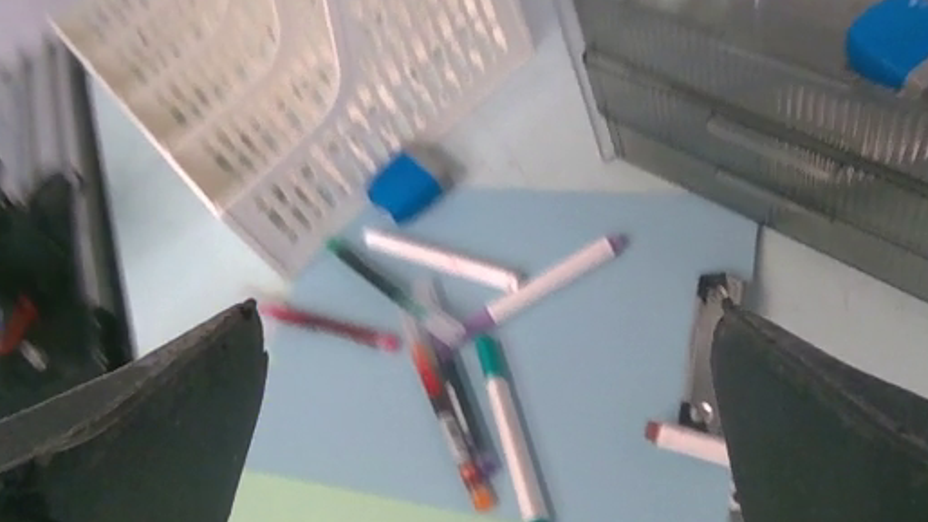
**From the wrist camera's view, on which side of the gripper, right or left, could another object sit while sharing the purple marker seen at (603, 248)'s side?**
right

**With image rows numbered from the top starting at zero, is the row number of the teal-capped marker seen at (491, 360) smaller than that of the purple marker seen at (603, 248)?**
no

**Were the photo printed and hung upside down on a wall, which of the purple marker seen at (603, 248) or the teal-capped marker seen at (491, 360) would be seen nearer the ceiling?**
the teal-capped marker

